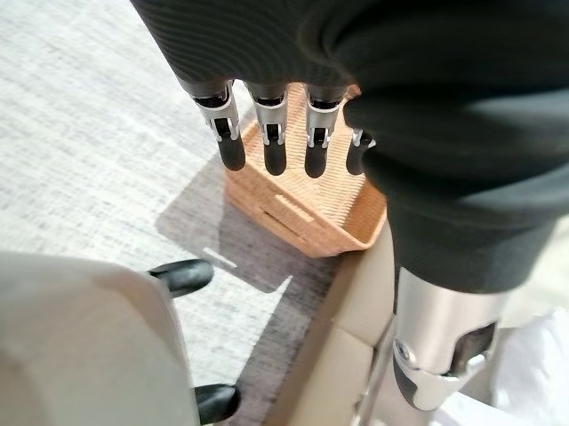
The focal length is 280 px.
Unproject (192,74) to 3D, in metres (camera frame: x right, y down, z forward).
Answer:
(-0.032, -0.051, 0.092)

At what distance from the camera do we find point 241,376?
0.569 m

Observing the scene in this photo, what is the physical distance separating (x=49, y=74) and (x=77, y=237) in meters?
0.332

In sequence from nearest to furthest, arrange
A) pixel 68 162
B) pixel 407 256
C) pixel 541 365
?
1. pixel 407 256
2. pixel 541 365
3. pixel 68 162

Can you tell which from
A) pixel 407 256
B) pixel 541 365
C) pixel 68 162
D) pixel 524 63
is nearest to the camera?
pixel 524 63

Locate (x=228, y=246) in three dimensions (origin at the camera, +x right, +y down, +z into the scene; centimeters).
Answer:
(-13.4, 3.8, 60.2)

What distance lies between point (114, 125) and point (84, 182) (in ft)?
0.430

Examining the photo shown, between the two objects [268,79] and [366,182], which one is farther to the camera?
[366,182]

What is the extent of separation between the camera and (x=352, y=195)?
0.571 m

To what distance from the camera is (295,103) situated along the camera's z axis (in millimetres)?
562

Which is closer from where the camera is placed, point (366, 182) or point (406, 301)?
point (406, 301)

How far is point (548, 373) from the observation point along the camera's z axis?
0.304 metres

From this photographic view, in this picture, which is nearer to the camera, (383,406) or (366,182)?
(383,406)

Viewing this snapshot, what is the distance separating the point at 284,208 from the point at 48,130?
0.482 m

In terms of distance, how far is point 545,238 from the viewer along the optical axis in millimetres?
53

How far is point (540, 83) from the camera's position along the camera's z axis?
0.135 ft

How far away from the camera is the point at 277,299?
0.618 metres

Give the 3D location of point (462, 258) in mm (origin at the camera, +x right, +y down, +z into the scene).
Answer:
(35, 6, 57)

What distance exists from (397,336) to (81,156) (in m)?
0.654

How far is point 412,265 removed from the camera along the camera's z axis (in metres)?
0.066

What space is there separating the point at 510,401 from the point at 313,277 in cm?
40.5

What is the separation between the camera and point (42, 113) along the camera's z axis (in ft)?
1.728

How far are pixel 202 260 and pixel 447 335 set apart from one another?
21.60 inches
